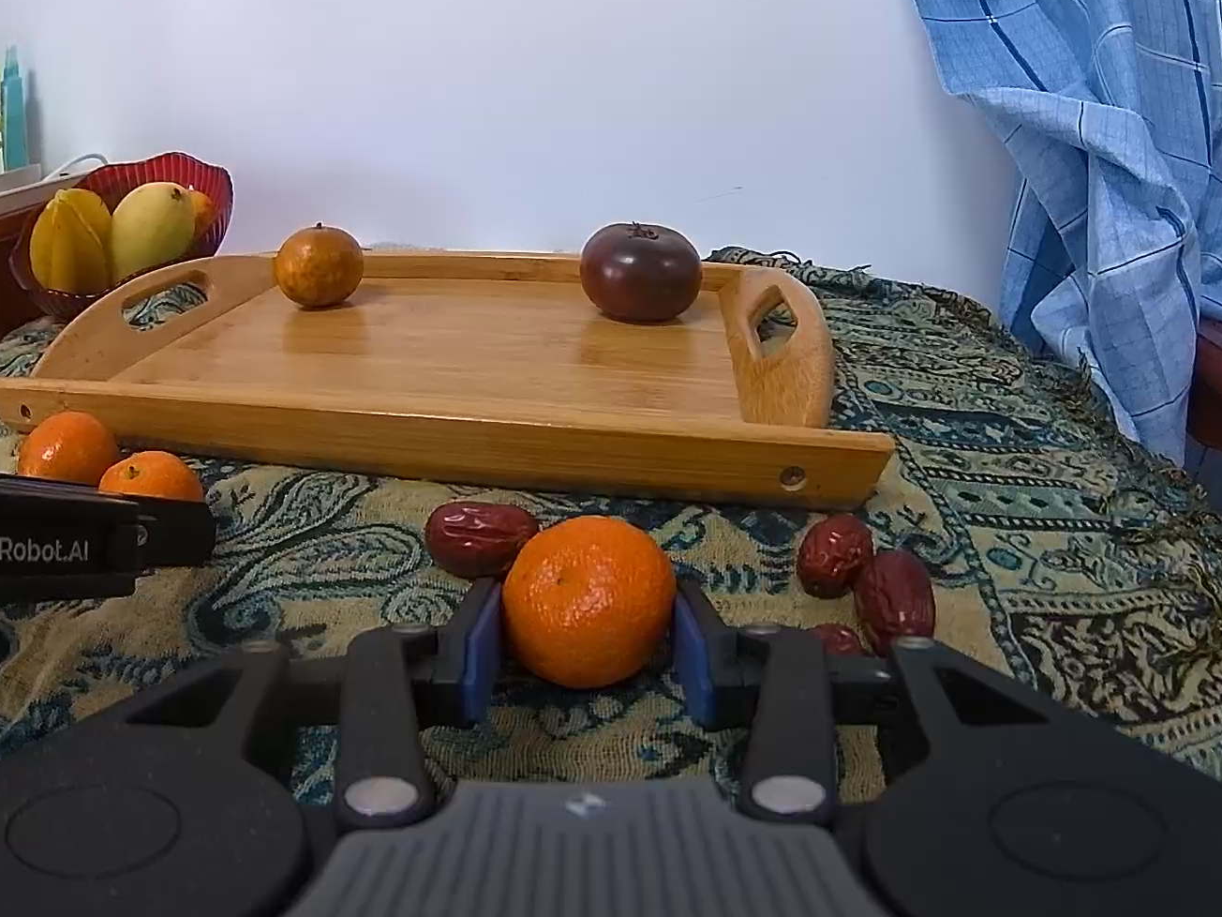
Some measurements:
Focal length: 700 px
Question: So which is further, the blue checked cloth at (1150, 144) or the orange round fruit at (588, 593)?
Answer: The blue checked cloth

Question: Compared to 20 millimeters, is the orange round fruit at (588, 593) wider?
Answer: Yes

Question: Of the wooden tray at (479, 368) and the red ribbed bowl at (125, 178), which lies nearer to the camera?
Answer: The wooden tray

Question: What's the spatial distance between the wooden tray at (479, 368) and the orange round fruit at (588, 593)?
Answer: 18.6 centimeters

